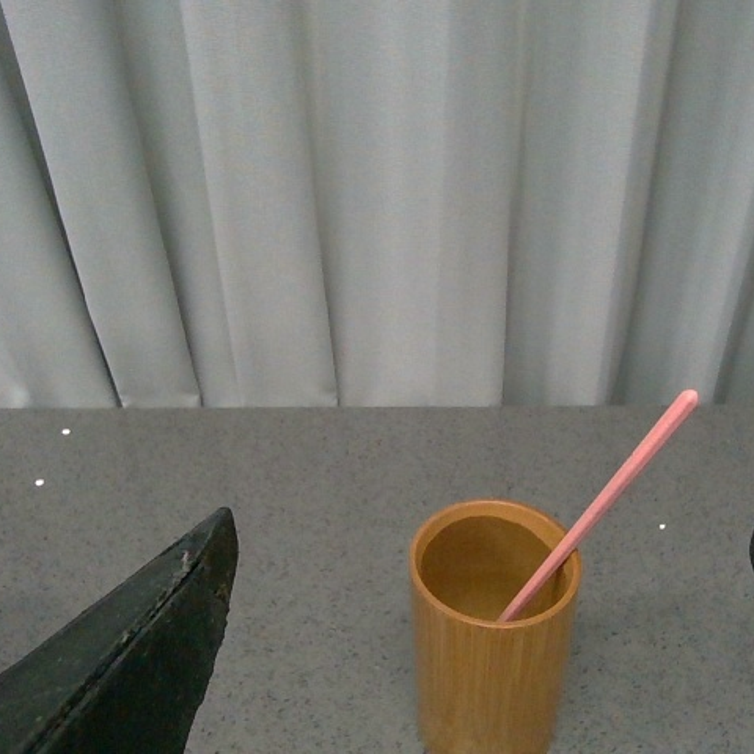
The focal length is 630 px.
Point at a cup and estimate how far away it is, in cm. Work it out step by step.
Pixel: (487, 674)
Edge pixels: (415, 626), (570, 626)
Size in pixels = 570 − 415 = 155 px
Real size ≈ 7.3 cm
Depth = focal length × real size / size in pixels = 630 × 7.3 / 155 = 29.7 cm
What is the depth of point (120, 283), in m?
0.560
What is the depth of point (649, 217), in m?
0.607
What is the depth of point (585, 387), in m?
0.657
